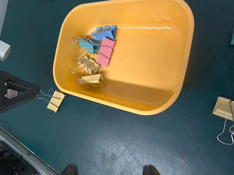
What's the left-right and up-down distance between where the gripper is pointing and the binder clips near (105,53)?
Options: 0.4 centimetres to the left, then 2.2 centimetres up | 0.4 centimetres to the left, then 2.2 centimetres down
0.4 centimetres to the left, then 2.2 centimetres up
Approach-axis distance from fingertips to the binder clips near (105,53), please.
Options: 52.8 centimetres | 24.1 centimetres
24.1 centimetres
